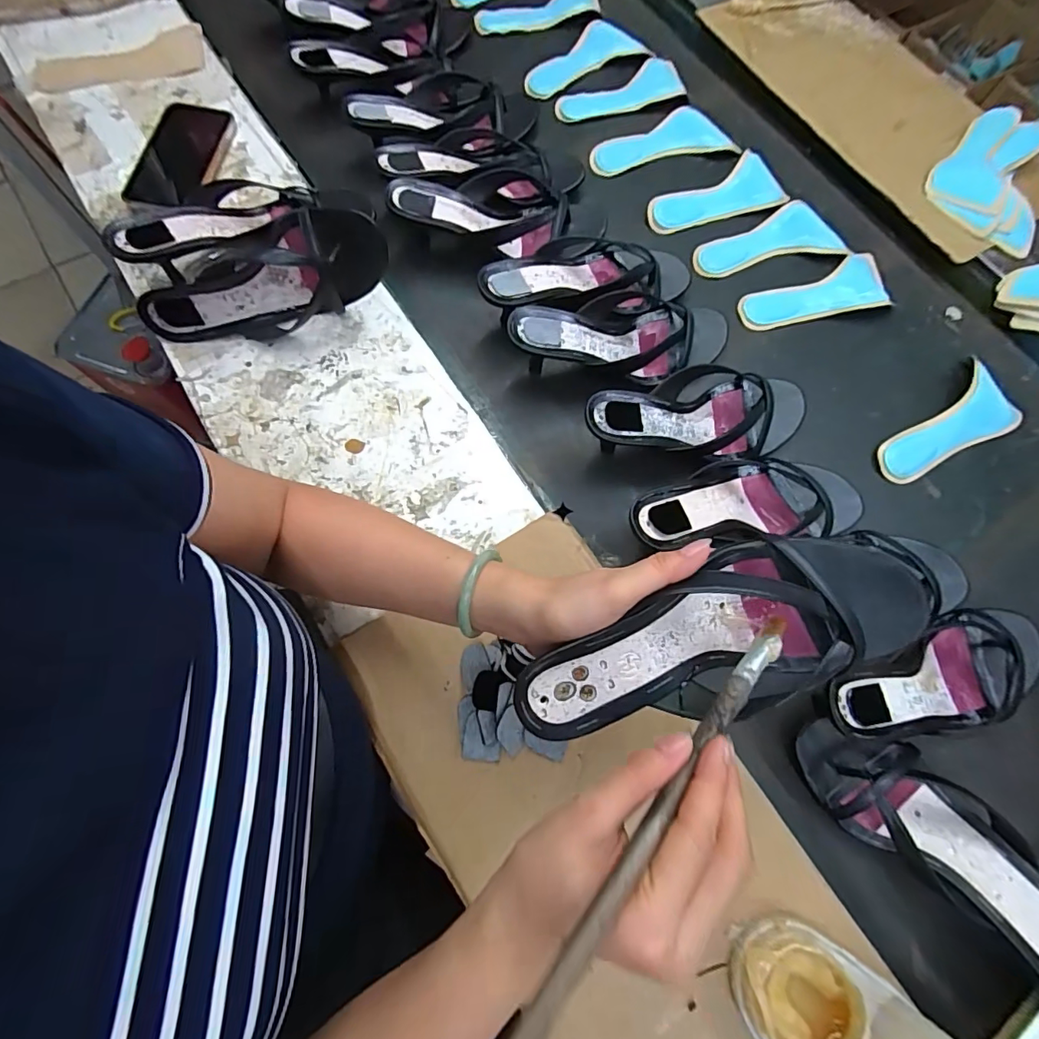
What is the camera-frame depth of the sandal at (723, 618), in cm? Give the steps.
Edge pixels: (520, 722), (909, 567)
Physical size parallel to the image plane ≈ 26.2 cm
Size in pixels = √((909 − 520)² + (722 − 567)²) = 419 px
Focal length ≈ 510 px
Depth = focal length × physical size / size in pixels = 510 × 26.2 / 419 = 31.9 cm
